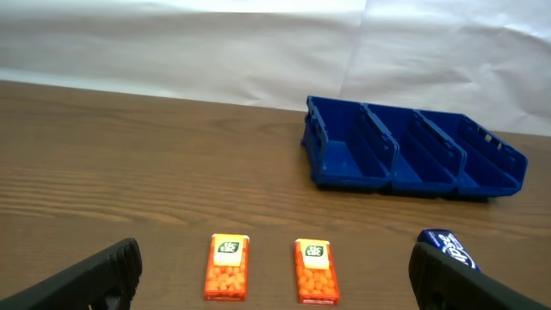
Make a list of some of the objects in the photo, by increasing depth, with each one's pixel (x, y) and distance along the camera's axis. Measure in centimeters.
1. orange tic tac box: [227, 267], 26.2 cm
2. orange tic tac box: [317, 281], 26.2 cm
3. dark blue candy pack: [443, 239], 30.9 cm
4. blue plastic bin: [492, 168], 42.8 cm
5. blue plastic bin: [428, 160], 43.8 cm
6. blue plastic bin: [345, 144], 51.0 cm

